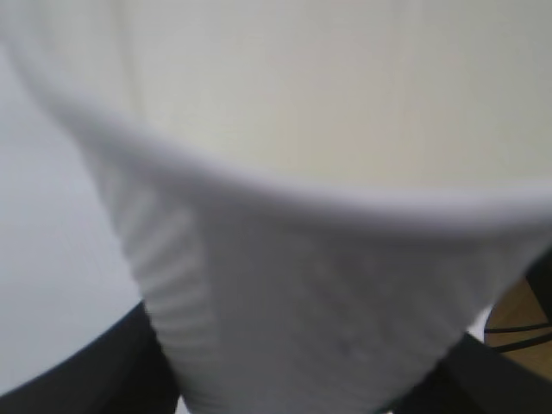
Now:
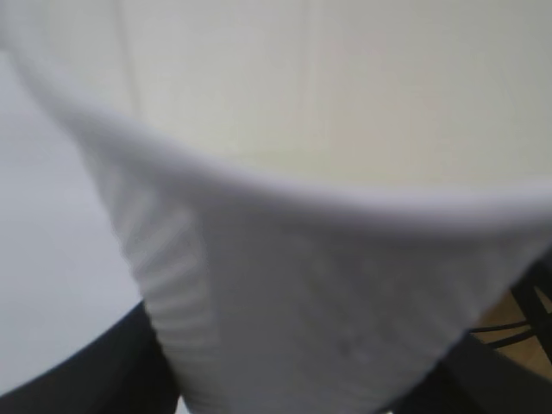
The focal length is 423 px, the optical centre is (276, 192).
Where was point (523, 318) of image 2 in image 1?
[545, 320]
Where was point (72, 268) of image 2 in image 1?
[93, 253]
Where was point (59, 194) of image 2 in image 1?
[83, 180]
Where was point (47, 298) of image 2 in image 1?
[70, 281]
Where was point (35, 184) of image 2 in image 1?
[59, 169]
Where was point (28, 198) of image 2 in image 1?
[52, 183]
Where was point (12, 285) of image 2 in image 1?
[36, 267]
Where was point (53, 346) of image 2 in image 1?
[74, 328]
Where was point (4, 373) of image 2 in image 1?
[27, 352]
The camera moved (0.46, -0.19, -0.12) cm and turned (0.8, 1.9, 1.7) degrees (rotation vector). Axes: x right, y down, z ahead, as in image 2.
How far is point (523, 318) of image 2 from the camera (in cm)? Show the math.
In image 1: (545, 320)
Lens distortion: small
Without the rotation = (545, 320) rotated by (-0.8, -1.9, -1.7) degrees = (530, 316)
Disparity in x = 530 - 523 = 7 px, too small to triangulate
Depth ≈ 28.9 cm
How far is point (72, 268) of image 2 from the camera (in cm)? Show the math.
In image 1: (93, 253)
Lens distortion: small
Without the rotation = (93, 253) rotated by (-0.8, -1.9, -1.7) degrees = (78, 266)
Disparity in x = 78 - 72 = 6 px, too small to triangulate
Depth ≈ 28.8 cm
